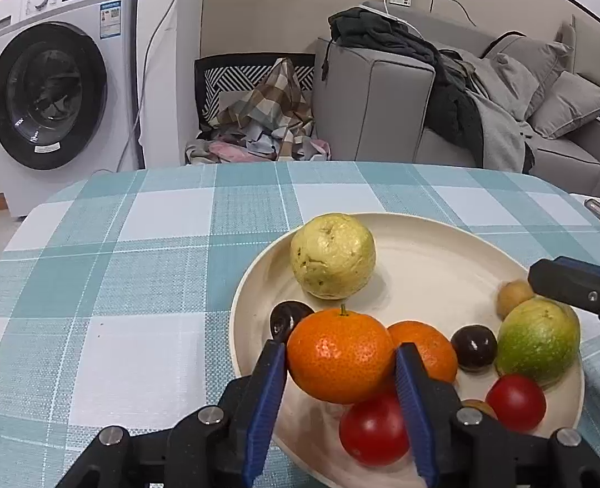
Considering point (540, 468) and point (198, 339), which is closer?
point (540, 468)

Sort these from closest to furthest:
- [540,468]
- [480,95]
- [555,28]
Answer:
[540,468] < [480,95] < [555,28]

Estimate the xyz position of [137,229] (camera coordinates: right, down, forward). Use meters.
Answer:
(-0.133, -0.013, 0.256)

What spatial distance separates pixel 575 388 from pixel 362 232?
15.2 centimetres

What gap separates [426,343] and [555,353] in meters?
0.07

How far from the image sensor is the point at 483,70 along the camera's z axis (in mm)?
1002

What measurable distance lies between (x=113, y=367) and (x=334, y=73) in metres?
1.10

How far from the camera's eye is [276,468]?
0.13 m

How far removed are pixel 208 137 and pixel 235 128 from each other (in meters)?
0.12

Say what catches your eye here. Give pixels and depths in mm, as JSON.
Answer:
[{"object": "dimpled round mandarin", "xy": [340, 354], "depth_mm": 111}]

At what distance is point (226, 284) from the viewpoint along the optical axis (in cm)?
21.6

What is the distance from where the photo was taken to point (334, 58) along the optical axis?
102.8 cm

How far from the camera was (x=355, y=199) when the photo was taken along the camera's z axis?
321mm

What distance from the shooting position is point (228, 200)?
29.7cm

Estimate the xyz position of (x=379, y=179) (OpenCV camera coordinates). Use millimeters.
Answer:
(85, -70, 356)

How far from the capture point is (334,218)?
0.620ft

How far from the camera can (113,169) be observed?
3.181ft

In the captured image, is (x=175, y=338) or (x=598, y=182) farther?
(x=598, y=182)
